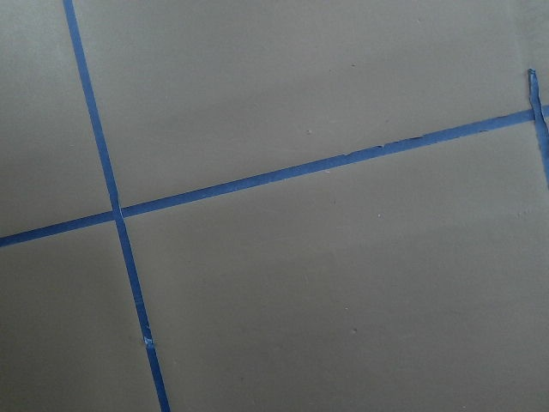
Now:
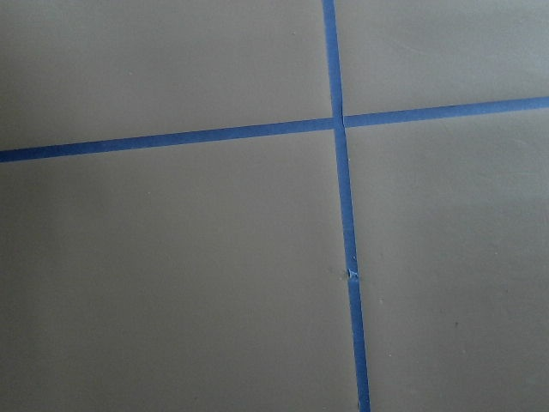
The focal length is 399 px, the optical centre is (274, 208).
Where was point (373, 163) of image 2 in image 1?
[150, 245]
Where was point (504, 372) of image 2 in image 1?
out of view
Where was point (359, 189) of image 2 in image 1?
[143, 268]
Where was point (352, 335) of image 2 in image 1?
[156, 393]
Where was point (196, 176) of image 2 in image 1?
[17, 271]
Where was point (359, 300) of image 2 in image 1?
[157, 363]
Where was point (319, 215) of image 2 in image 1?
[114, 293]
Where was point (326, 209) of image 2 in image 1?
[119, 288]
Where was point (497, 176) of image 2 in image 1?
[257, 244]
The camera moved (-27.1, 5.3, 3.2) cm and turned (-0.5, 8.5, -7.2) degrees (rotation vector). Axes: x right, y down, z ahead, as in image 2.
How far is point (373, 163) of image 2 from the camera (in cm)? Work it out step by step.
In image 1: (150, 245)
Lens distortion: small
Corrected for the turn = (150, 245) rotated by (0.5, -8.5, 7.2) degrees = (78, 223)
Shift in x = 78 - 373 = -295 px
Pixels from centre = 78 - 274 = -196 px
Depth = (focal length · move right - pixels from centre · move ahead) / shift = (399 · (-27.1) - (-196) · 3.2) / (-295) = (-10812.9 - (-627.2)) / (-295) = -10185.7 / (-295) = 34.5 cm
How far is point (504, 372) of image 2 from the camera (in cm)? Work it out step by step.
In image 1: out of view, so can't triangulate
Estimated depth ≈ 35.4 cm
